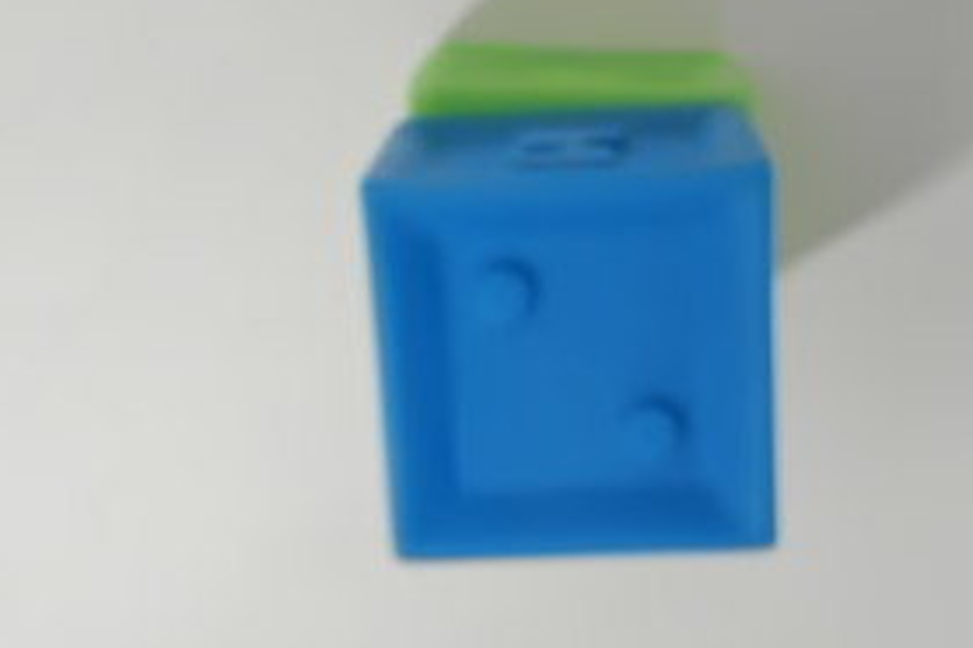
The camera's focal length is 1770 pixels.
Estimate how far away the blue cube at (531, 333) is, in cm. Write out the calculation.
Physical span ≈ 5.1 cm
Edges: (380, 339), (769, 324)
Span in the image = √((769 - 380)² + (339 - 324)²) = 389 px
Depth = focal length · physical span / span in the image = 1770 · 5.1 / 389 = 23.2 cm
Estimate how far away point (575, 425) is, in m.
0.241
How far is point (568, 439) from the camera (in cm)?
24.1
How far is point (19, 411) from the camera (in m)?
0.349
